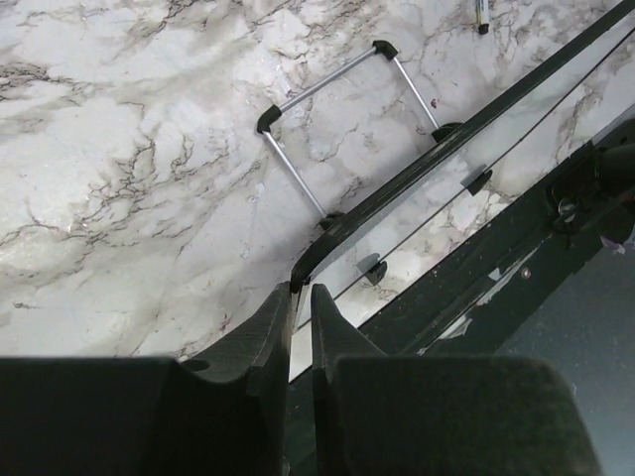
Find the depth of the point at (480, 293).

It's about 0.418 meters away.

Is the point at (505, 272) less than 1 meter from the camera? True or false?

true

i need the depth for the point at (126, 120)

About 0.282 meters from the camera.

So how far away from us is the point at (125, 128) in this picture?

Estimated at 0.282 meters.

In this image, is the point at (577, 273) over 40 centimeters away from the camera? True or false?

true

